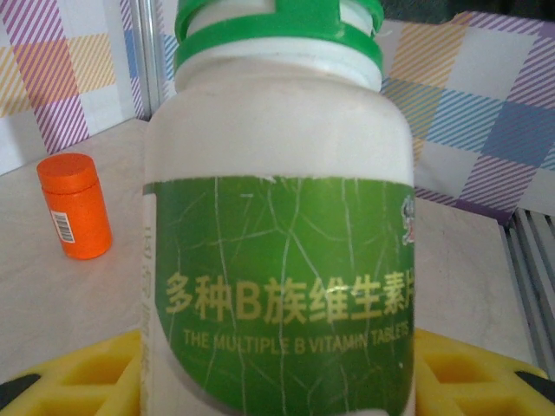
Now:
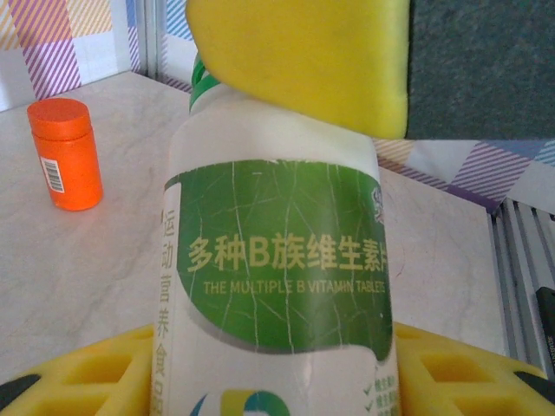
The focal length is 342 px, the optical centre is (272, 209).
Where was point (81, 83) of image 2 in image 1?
[89, 134]
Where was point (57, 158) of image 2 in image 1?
[66, 210]
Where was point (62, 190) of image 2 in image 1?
[72, 240]
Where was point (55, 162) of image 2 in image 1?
[64, 214]
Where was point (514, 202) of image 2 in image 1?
[526, 211]
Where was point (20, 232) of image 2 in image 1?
[34, 285]
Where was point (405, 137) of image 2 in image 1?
moved
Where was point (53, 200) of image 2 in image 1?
[65, 251]
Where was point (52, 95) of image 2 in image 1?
[62, 149]
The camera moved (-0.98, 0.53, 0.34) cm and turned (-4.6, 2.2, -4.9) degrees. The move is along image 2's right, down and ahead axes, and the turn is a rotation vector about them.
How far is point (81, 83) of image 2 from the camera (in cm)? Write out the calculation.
Same point in image 1: (89, 134)
Lens distortion: small
Without the rotation = (89, 134) rotated by (4.6, -2.2, 4.9) degrees = (76, 86)
Parallax in x = 76 - 81 = -5 px, too small to triangulate
Depth: about 59.9 cm
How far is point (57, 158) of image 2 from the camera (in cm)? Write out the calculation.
Same point in image 1: (66, 210)
Lens distortion: small
Without the rotation = (66, 210) rotated by (4.6, -2.2, 4.9) degrees = (48, 163)
Parallax in x = 48 - 57 = -9 px, too small to triangulate
Depth: about 32.5 cm
